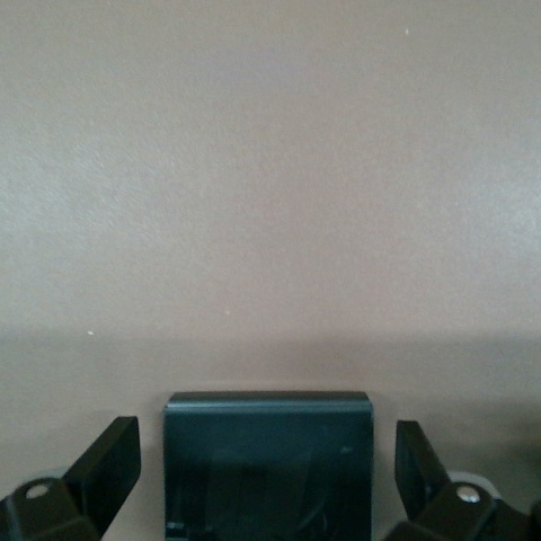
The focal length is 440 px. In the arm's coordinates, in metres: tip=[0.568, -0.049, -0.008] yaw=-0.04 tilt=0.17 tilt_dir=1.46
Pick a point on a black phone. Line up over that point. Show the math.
Black phone: pixel (267, 462)
Where the gripper would land: (271, 431)
Offset right in the picture ≈ -0.002 m
Offset up in the picture ≈ -0.007 m
Picture right, in the arm's axes = (cos(yaw), sin(yaw)) = (cos(-0.04), sin(-0.04)) = (0.999, -0.040)
Picture up, in the arm's axes = (-sin(yaw), cos(yaw)) = (0.040, 0.999)
Move = offset right * picture right + offset up * picture up = -0.002 * (0.999, -0.040) + (-0.007) * (0.040, 0.999) = (-0.002, -0.007) m
Target = tip + move = (0.568, -0.049) + (-0.002, -0.007) = (0.566, -0.056) m
Length of the move = sqrt((-0.002)^2 + (-0.007)^2) = 0.007 m
Lined up before the move (within 0.02 m)? 0.007 < 0.02, so yes
